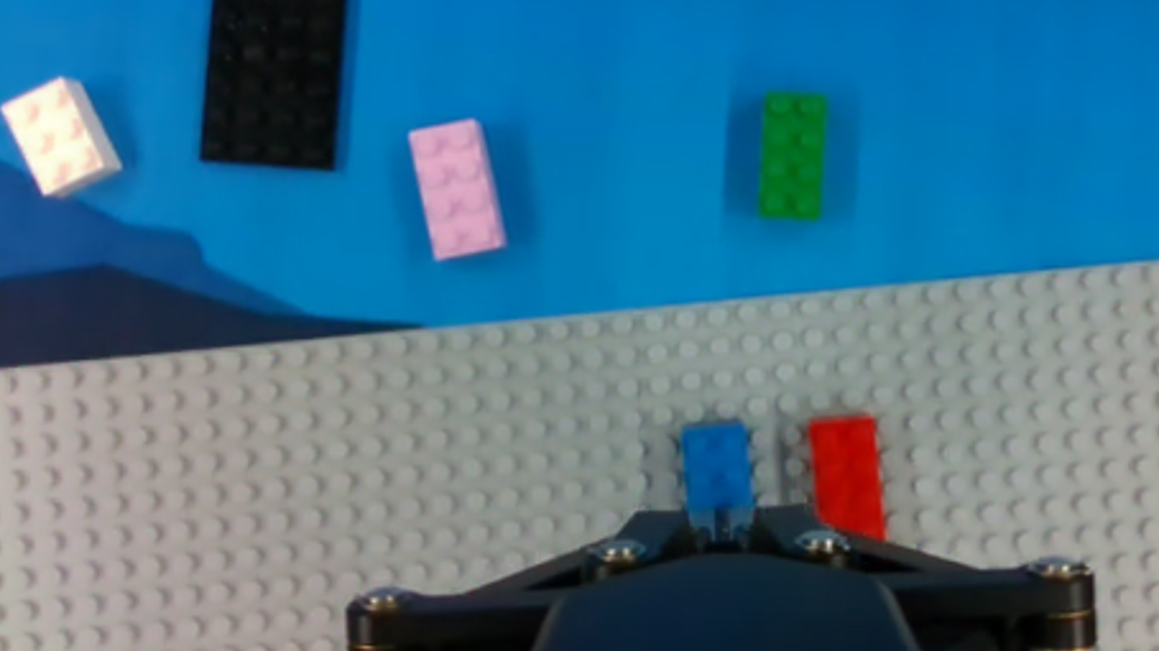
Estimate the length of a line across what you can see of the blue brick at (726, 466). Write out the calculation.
Real size ≈ 1.5 cm
Edge pixels: (686, 470), (750, 465)
Size in pixels = √((750 − 686)² + (470 − 465)²) = 64 px
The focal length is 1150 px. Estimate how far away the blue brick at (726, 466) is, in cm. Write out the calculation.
Distance = focal length × real size ÷ size in pixels = 1150 × 1.5 ÷ 64 = 27.0 cm
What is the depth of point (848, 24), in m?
0.293
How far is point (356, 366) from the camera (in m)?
0.286
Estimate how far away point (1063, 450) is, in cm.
29.1
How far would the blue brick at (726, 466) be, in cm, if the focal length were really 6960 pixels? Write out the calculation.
Distance = focal length × real size ÷ size in pixels = 6960 × 1.5 ÷ 64 = 163.1 cm
